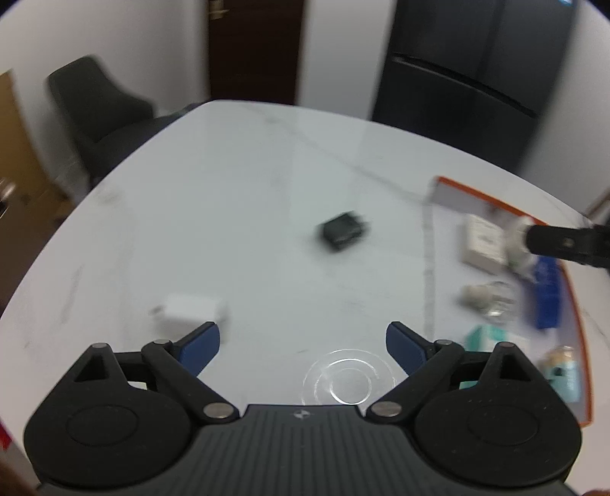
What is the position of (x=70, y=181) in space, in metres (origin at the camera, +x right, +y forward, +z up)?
(-1.108, 0.959, 0.381)

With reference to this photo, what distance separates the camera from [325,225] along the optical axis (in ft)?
1.03

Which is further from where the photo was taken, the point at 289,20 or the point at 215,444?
the point at 289,20

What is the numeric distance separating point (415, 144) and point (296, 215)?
0.33m

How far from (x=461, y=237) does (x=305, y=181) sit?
23.3 centimetres

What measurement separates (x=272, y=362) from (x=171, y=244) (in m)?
0.18

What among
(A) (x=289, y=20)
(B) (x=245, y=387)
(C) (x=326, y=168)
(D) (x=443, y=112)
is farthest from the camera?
(A) (x=289, y=20)

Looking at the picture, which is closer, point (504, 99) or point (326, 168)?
point (326, 168)

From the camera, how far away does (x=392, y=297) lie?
0.29 metres

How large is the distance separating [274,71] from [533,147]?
1827mm

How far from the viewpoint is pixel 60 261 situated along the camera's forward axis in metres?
0.27

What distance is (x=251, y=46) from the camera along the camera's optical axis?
1.67 meters

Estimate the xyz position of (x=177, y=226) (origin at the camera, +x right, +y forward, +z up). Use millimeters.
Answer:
(-154, 319, 43)

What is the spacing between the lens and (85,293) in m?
0.25

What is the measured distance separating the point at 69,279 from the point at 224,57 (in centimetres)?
225.9

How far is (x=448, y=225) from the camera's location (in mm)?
364

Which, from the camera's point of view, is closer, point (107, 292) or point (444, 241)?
point (107, 292)

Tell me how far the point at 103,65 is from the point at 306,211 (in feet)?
5.36

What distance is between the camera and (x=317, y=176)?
15.73 inches

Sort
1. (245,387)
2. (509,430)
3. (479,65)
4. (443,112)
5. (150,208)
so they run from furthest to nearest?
(443,112)
(479,65)
(150,208)
(245,387)
(509,430)

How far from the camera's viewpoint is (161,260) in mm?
287

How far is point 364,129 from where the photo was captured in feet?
1.69

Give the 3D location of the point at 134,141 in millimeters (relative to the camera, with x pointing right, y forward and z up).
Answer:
(-676, 908, 476)
